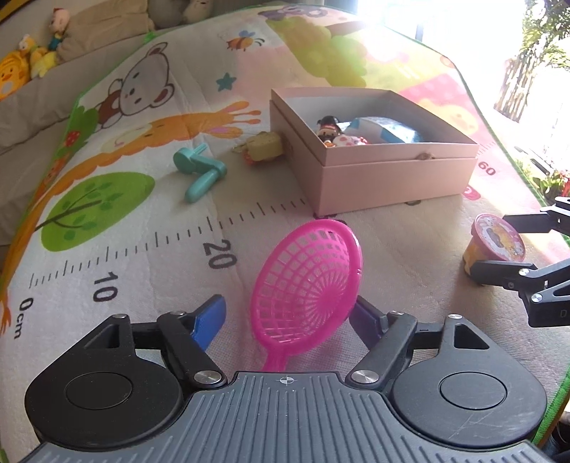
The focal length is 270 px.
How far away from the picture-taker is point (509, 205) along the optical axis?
26.3 centimetres

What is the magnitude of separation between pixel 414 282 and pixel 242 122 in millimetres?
351

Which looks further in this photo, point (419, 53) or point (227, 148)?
point (419, 53)

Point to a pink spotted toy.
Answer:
(347,140)

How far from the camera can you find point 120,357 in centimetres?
6.1

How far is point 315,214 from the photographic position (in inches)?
9.48

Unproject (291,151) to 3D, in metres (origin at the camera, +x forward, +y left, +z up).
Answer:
(0.273, -0.007, 0.088)

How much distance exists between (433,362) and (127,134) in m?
0.55

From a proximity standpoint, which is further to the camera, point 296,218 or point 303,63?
point 303,63

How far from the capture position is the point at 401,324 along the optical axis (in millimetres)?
88

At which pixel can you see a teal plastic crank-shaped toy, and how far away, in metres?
[199, 169], 0.278 metres

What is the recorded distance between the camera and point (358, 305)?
0.393 feet

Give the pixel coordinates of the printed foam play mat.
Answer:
(124, 228)

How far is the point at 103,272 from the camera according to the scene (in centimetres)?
18.7

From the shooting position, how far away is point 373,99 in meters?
0.36

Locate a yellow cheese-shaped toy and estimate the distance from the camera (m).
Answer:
[262, 147], 0.277 m

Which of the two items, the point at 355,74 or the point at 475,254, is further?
the point at 355,74

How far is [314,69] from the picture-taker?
1.534 ft

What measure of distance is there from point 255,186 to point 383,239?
0.14 meters

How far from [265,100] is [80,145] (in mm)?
498

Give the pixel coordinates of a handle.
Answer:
(275, 359)

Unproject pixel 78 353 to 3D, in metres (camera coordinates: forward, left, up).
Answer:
(0.057, 0.064, -0.036)
